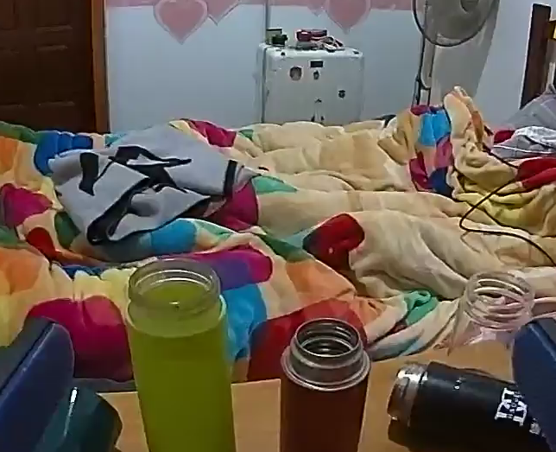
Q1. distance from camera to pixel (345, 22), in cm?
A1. 223.0 cm.

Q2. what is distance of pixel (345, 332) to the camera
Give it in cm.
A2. 35.3 cm.

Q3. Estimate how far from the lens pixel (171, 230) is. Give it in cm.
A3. 82.6 cm.

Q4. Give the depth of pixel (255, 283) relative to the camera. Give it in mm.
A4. 697 mm.

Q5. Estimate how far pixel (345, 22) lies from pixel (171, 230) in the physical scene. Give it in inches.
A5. 68.4 in.

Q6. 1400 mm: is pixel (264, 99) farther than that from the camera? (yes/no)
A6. Yes.

